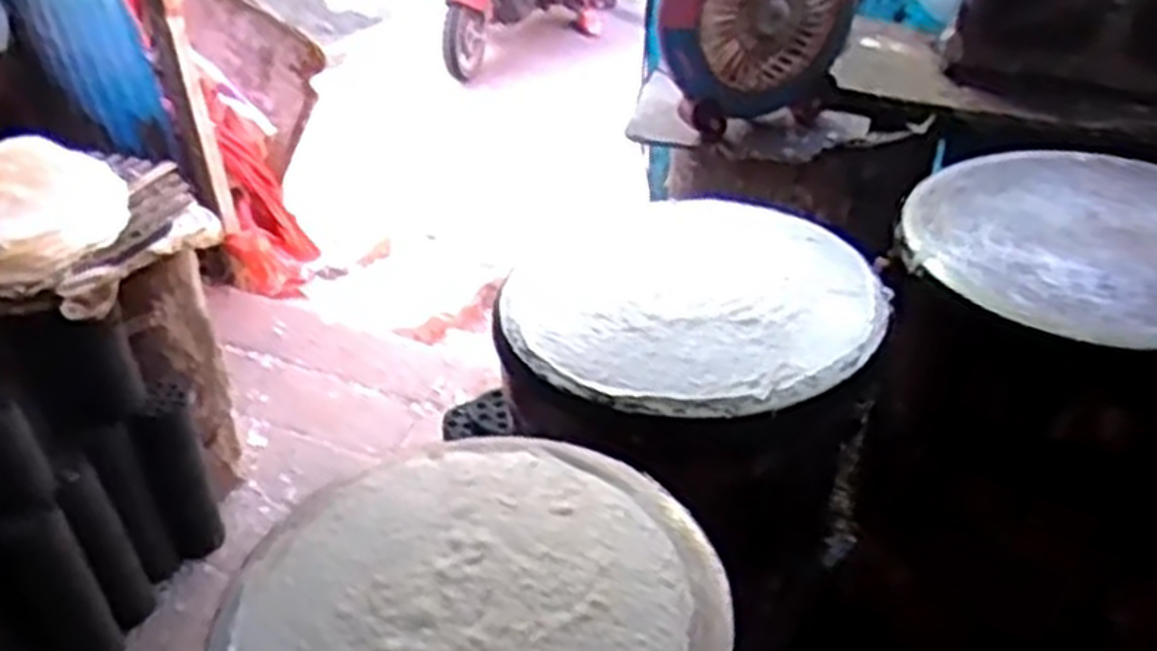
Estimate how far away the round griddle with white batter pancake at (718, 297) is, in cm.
105.7
